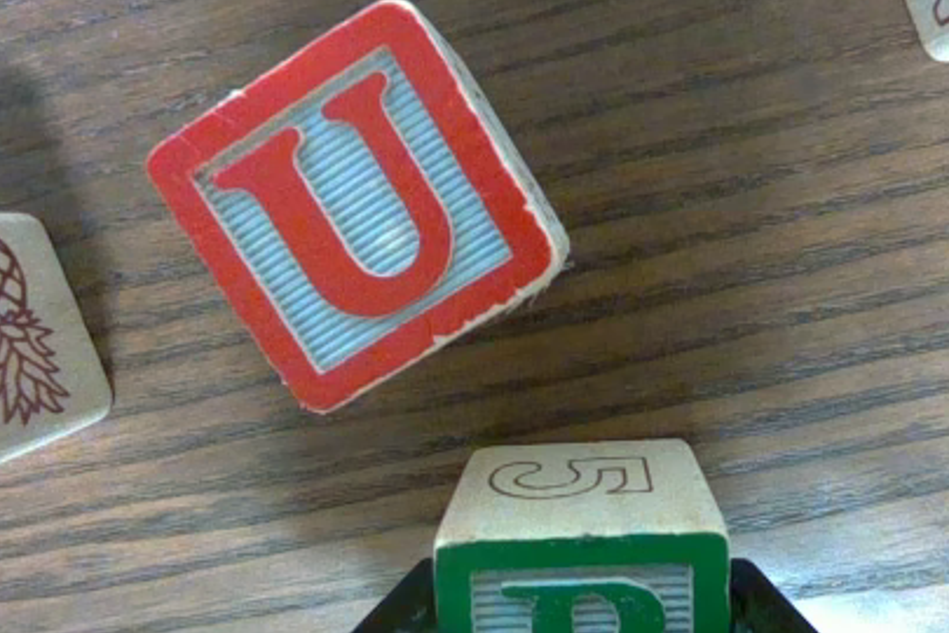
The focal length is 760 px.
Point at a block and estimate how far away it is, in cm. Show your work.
Pixel: (352, 193)
Edges: (275, 72), (448, 342)
Apparent size = sqrt((448 - 275)^2 + (342 - 72)^2) = 321 px
Real size ≈ 2.9 cm
Depth = focal length * real size / apparent size = 760 * 2.9 / 321 = 6.9 cm
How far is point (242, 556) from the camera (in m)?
0.108
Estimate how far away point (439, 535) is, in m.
0.077
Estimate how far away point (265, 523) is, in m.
0.107
